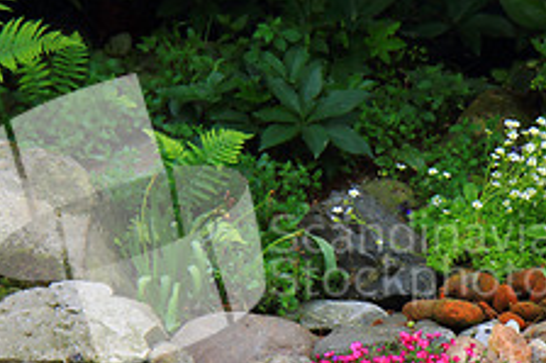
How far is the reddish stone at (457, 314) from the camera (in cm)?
479.3
